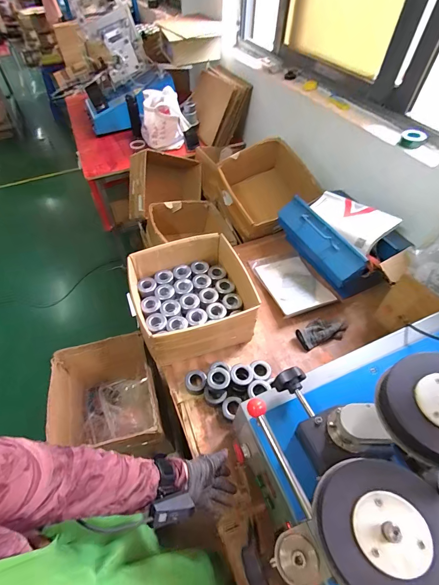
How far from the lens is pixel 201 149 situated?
1.58m

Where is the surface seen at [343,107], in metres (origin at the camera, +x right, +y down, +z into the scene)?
(0.432, -0.657, 1.119)

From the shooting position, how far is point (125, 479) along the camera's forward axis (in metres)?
0.40

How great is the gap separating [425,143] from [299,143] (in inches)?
20.04

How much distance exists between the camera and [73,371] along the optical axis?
97.9cm

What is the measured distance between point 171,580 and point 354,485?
412 mm

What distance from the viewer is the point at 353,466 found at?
36.0 cm

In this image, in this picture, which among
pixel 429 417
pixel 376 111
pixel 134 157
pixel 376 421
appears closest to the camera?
pixel 429 417

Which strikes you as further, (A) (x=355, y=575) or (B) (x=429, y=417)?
(B) (x=429, y=417)

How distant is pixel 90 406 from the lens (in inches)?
40.07

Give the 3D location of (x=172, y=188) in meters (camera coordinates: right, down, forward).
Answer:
(-0.249, -0.520, 1.484)

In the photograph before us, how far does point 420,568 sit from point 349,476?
0.291 ft

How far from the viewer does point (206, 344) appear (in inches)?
32.90

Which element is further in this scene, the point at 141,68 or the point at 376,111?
the point at 141,68

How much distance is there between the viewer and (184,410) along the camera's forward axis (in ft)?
2.61

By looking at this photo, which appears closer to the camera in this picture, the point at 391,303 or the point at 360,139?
the point at 391,303

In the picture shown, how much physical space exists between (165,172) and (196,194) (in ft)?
0.59

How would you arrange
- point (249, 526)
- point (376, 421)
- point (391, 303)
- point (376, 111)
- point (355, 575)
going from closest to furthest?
point (355, 575), point (376, 421), point (249, 526), point (391, 303), point (376, 111)

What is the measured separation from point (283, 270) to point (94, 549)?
3.020 ft

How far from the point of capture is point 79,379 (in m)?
1.02

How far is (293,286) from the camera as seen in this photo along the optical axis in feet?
3.40

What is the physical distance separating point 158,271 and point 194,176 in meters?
0.71

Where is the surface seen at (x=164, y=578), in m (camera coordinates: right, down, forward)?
(-0.096, 0.490, 0.491)
